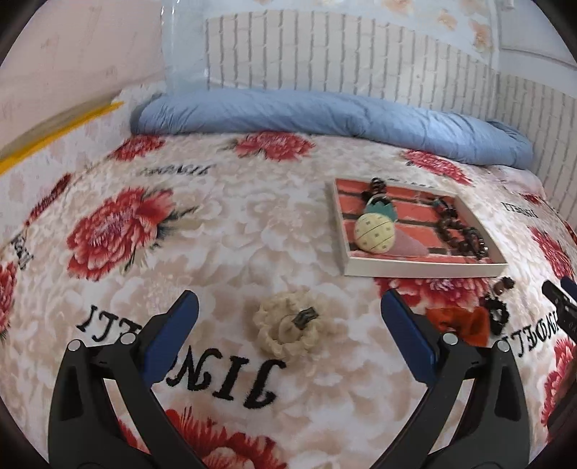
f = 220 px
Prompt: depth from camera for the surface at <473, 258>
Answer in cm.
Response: The estimated depth of the surface at <473, 258> from the camera is 30.2 centimeters.

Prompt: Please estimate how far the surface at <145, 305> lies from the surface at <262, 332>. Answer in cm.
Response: A string stretched from the surface at <145, 305> to the surface at <262, 332> would measure 15.3 centimeters.

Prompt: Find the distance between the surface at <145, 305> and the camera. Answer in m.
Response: In this image, the depth of the surface at <145, 305> is roughly 0.224 meters.

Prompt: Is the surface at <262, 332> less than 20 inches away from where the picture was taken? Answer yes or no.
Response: yes

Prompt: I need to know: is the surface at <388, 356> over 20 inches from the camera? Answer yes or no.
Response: no

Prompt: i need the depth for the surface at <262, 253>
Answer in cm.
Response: The surface at <262, 253> is at a depth of 30.3 centimeters.

